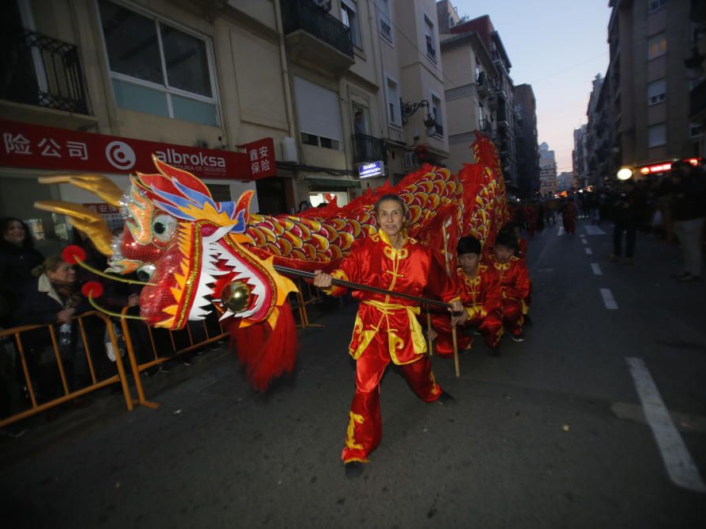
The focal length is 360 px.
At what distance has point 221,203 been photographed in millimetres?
2083

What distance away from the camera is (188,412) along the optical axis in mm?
3190

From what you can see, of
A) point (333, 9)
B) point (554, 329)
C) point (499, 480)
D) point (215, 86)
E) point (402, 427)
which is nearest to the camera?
point (499, 480)

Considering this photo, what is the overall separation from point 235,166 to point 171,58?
8.32 feet

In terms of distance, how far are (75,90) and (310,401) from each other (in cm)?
612

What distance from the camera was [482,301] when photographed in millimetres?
3836

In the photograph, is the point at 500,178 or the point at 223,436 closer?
the point at 223,436

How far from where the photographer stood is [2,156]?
14.0 ft

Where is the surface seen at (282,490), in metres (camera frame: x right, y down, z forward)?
(-0.41, 1.31, 2.10)

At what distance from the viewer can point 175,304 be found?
1699mm

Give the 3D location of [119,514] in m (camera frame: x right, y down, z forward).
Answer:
(-1.34, 1.44, 2.11)

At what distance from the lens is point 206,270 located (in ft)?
5.80

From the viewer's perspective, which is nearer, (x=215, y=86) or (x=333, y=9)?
(x=215, y=86)

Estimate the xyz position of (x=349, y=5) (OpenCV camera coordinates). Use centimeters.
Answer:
(-12, -897, 1250)

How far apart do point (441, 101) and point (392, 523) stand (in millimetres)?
19677

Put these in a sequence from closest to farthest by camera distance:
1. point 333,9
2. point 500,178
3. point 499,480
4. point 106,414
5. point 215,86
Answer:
point 499,480 < point 106,414 < point 500,178 < point 215,86 < point 333,9

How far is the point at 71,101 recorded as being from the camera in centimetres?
558

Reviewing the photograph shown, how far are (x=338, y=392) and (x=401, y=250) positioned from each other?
4.96 ft

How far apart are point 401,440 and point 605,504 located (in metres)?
1.15

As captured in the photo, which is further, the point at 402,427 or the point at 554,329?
the point at 554,329

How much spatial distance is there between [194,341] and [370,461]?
320 centimetres

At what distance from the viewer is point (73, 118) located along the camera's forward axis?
18.0 feet

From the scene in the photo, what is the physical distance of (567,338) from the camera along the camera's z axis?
3.87m
